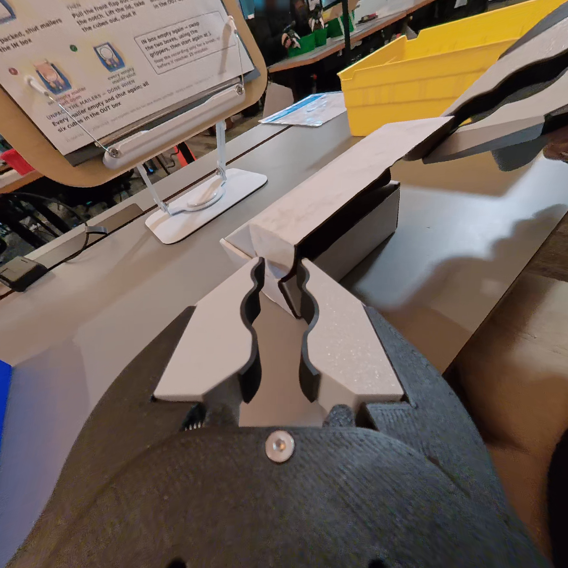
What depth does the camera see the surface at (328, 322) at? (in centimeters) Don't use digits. Nine centimetres.
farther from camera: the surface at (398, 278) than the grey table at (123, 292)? No.
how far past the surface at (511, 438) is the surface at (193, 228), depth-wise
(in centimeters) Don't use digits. Twenty centimetres.
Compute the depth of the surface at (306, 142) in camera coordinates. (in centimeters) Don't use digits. Fifty-three centimetres.
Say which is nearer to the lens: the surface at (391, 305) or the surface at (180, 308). The surface at (391, 305).
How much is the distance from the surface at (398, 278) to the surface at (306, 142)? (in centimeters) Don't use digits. Forty-four centimetres.
